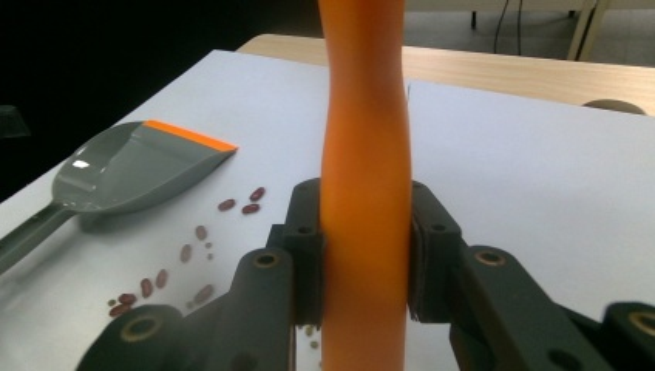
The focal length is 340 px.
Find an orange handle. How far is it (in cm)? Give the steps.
Position in the image: (366, 167)
Edges: (322, 185), (410, 185)
Apparent size = 410 − 322 = 88 px
Real size ≈ 2.2 cm
Distance = focal length × real size / apparent size = 340 × 2.2 / 88 = 8.5 cm
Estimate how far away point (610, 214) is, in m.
0.220
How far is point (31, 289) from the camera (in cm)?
30.1
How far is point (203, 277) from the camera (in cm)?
26.6
